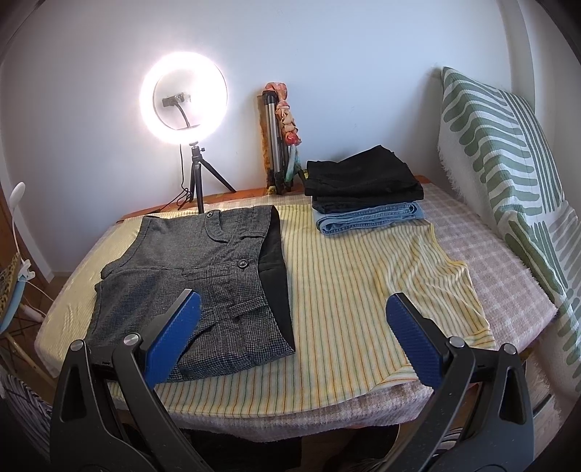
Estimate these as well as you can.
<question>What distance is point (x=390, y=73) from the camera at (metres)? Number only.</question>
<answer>0.516</answer>
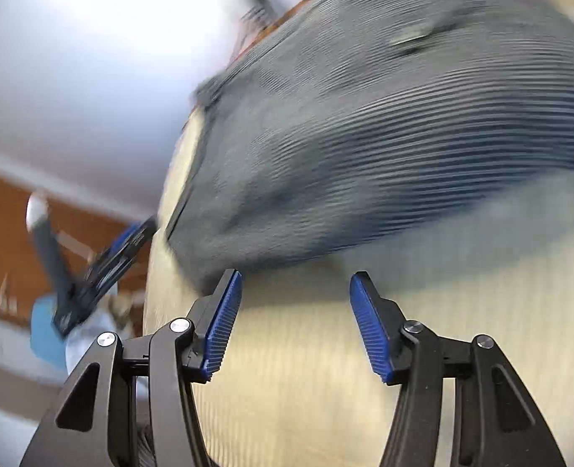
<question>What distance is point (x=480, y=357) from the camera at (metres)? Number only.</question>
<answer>0.057</answer>
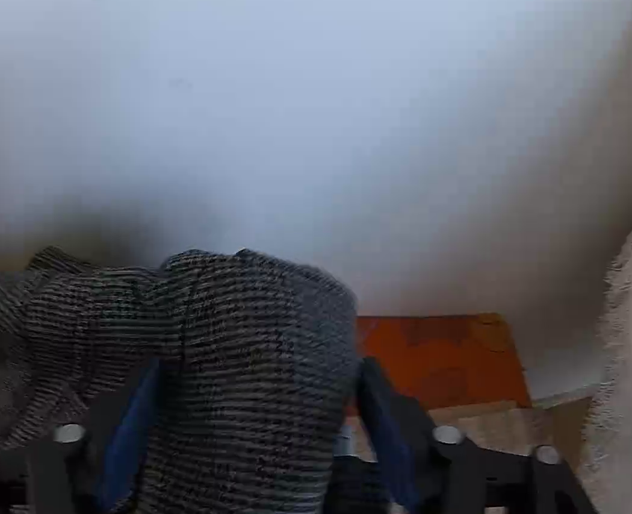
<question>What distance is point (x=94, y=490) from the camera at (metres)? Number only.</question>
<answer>0.052</answer>
